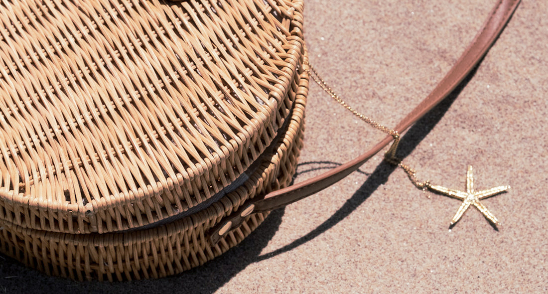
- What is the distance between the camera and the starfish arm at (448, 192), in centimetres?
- 42.9cm
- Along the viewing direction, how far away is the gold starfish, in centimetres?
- 42.8cm
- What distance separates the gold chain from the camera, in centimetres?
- 42.4cm
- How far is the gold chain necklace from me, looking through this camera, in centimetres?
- 43.6cm
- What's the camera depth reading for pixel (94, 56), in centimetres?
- 35.4cm
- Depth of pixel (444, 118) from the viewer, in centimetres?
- 45.4cm
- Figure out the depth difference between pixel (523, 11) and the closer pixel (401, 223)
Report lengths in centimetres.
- 7.2cm
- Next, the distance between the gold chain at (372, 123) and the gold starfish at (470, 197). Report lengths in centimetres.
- 5.8cm
